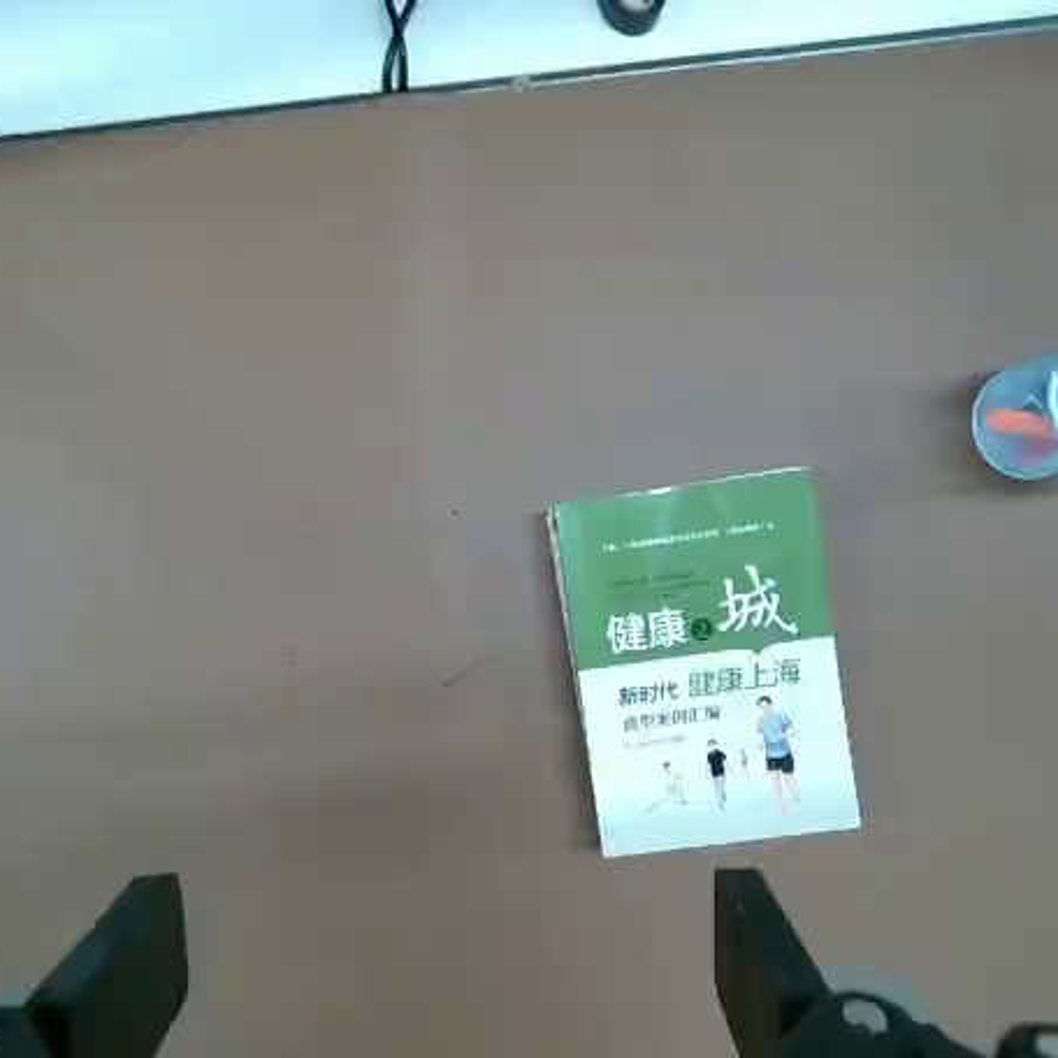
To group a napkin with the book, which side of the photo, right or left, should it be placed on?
right

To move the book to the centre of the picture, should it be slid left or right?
left

